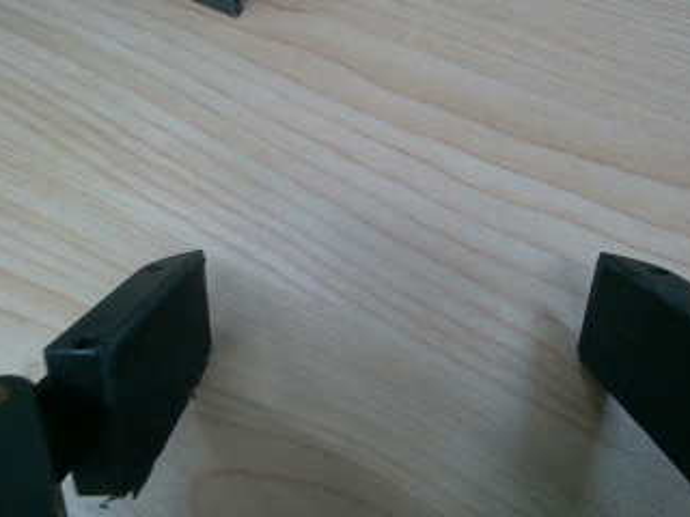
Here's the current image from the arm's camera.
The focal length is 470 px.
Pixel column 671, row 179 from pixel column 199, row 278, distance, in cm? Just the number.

12.2

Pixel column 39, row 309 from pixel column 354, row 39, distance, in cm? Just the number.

11.8

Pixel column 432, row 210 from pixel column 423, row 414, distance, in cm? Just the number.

5.1

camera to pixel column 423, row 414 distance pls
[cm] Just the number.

9.7

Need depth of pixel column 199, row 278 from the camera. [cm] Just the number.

8.8

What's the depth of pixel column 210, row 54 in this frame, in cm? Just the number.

14.7

